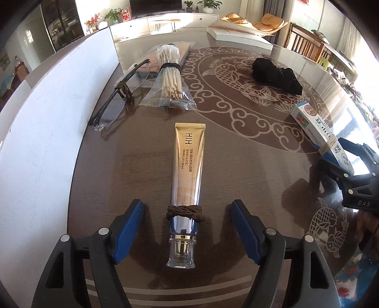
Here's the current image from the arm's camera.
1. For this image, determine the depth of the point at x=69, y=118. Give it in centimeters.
Its depth is about 12.8 cm.
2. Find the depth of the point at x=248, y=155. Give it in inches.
It's roughly 5.7 in from the lens.
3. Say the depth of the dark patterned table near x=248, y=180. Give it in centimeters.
I'd estimate 13.4 cm.
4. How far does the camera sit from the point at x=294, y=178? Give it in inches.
That's 5.2 in.
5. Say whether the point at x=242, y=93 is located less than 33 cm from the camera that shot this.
yes
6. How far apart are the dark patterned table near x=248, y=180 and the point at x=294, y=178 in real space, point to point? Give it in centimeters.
It's about 6.4 cm.
